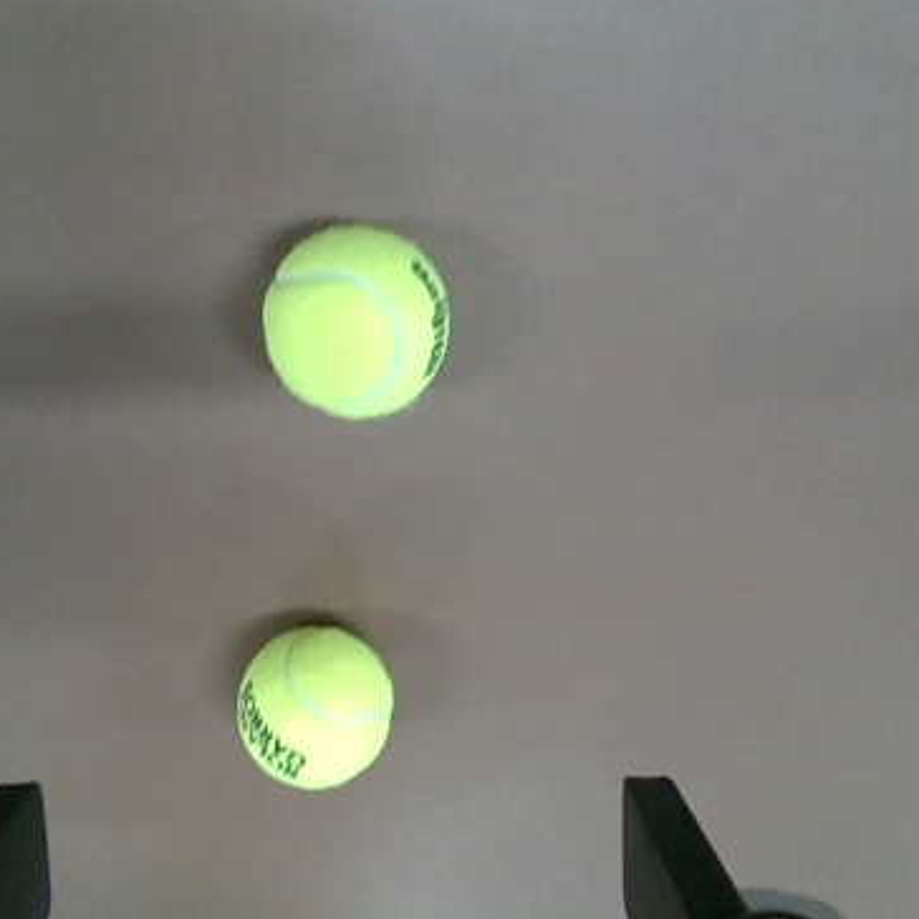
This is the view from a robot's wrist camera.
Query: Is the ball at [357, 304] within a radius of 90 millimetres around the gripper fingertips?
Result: nope
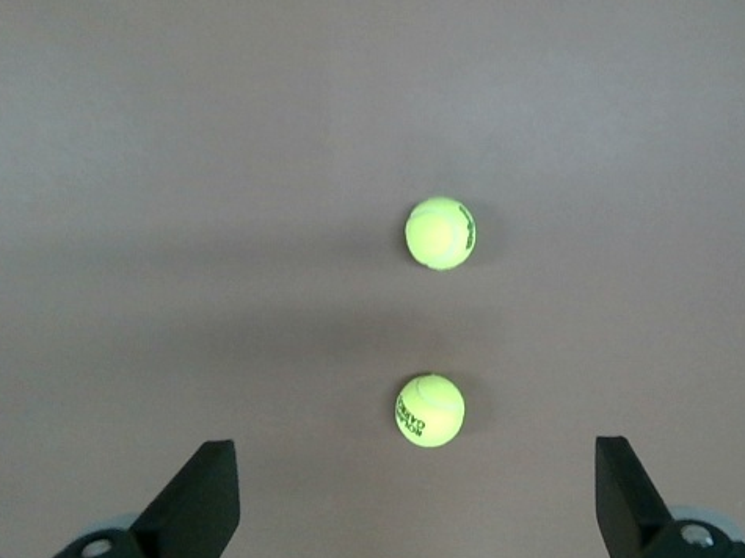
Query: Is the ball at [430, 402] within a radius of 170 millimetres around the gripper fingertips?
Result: nope
